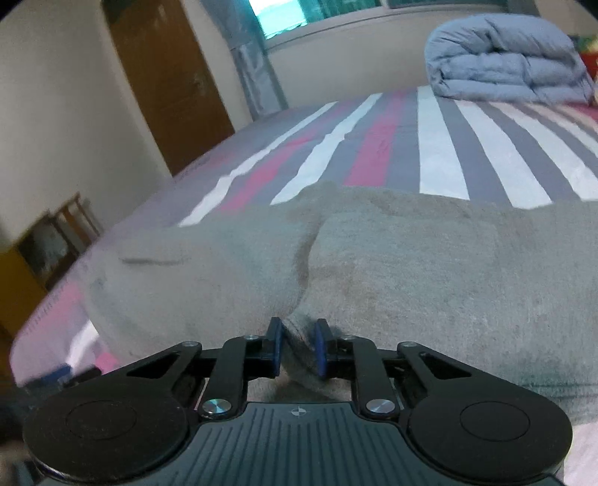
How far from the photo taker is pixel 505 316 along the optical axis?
109mm

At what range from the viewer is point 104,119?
52.77 inches

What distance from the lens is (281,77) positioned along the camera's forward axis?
53.43 inches

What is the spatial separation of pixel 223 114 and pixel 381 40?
40.51 inches

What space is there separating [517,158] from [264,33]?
1.564 m

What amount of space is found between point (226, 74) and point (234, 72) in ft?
0.179

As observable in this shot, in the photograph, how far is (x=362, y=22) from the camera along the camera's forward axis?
3.449 ft

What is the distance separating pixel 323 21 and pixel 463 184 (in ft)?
4.821

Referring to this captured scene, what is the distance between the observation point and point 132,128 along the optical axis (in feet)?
5.014

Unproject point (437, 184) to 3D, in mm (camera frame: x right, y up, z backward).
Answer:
(124, 68, -235)

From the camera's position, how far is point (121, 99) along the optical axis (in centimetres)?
140.0

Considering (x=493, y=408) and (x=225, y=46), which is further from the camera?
(x=225, y=46)

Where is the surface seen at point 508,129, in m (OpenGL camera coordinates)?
(0.315, 0.196, -0.313)

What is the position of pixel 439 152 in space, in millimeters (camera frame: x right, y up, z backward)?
(167, 129, -300)

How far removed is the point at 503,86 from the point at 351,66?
97.2 cm

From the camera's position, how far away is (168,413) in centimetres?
4.9

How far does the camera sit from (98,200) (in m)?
1.428

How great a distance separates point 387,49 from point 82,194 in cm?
195.0

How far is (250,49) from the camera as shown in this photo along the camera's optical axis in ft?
3.858

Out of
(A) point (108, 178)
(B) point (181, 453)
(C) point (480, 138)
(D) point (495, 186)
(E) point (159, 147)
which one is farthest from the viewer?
(E) point (159, 147)

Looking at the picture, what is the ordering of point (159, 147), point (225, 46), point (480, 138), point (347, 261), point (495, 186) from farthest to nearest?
point (159, 147), point (225, 46), point (480, 138), point (495, 186), point (347, 261)

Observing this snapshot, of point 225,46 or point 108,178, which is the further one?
point 108,178
